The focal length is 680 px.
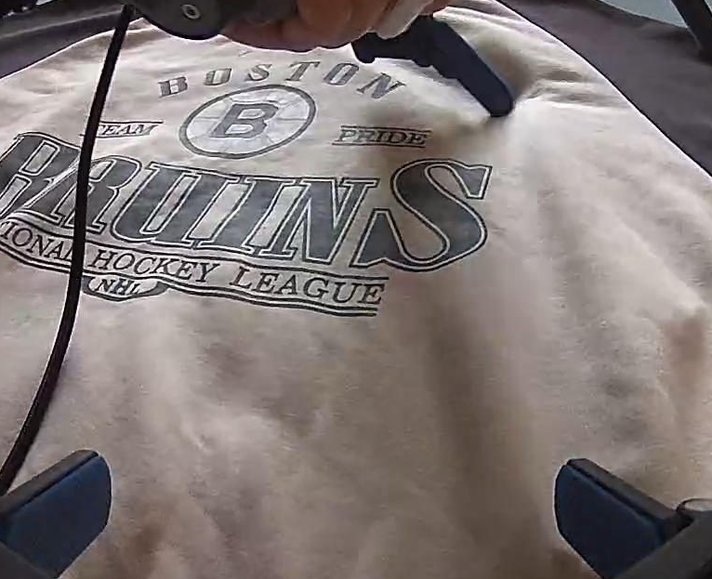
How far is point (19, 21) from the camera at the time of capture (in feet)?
1.434

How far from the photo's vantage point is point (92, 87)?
0.344 meters

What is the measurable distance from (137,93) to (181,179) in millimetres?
97

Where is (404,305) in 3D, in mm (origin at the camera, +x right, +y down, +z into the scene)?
(15, 5, 214)

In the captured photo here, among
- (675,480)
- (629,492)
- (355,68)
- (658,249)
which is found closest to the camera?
(629,492)

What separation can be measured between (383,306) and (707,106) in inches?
7.77

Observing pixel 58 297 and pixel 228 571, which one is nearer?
pixel 228 571

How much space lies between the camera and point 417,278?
22.2 cm

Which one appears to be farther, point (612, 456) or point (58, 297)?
point (58, 297)

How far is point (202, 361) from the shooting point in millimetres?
206

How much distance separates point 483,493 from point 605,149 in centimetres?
15.6

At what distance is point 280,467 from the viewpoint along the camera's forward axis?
0.579 ft

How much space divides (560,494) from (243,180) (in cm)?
18.8

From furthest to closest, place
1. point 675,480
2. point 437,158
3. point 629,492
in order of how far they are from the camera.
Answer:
point 437,158 → point 675,480 → point 629,492

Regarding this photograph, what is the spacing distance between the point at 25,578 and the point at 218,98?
0.957 feet

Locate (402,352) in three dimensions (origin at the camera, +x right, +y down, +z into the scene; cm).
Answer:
(1.3, 1.8, 20.1)

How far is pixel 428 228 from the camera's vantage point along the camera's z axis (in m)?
0.239

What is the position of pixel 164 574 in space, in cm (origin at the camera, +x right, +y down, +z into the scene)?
(-4.7, 7.0, 15.5)

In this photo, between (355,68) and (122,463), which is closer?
(122,463)

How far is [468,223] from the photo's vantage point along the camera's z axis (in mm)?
238

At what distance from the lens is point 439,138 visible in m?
0.278

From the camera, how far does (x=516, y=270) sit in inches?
8.62

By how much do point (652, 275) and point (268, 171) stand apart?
154 millimetres
